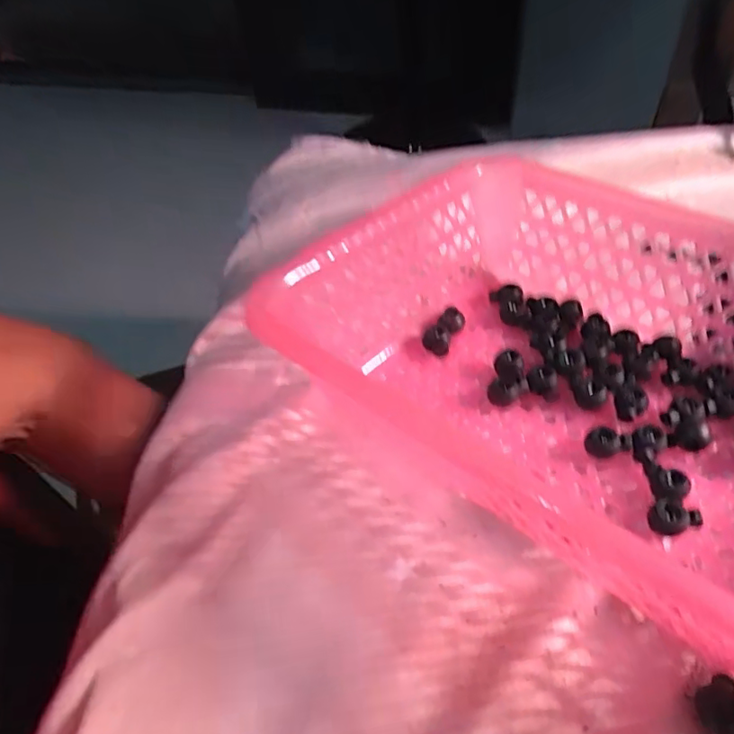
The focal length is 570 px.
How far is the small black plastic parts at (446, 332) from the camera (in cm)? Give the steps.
Edges: (456, 307), (430, 352)
Physical span ≈ 3.2 cm
Apparent span = sqrt((456 - 430)^2 + (352 - 307)^2) = 52 px
Depth = focal length * physical span / apparent span = 570 * 3.2 / 52 = 35.1 cm
